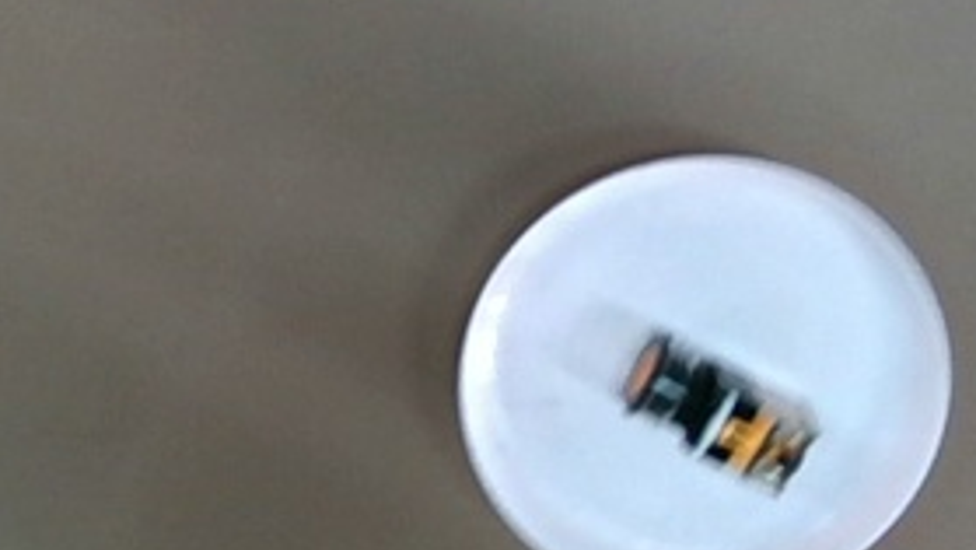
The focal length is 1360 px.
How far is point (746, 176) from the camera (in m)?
0.506
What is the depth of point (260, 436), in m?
0.565
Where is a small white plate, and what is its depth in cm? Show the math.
Location: (746, 260)
Edge pixels: (460, 381), (949, 381)
Apparent size = 949 - 460 = 489 px
Physical size ~ 18.7 cm
Distance = focal length * physical size / apparent size = 1360 * 18.7 / 489 = 52.0 cm
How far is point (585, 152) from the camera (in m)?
0.525
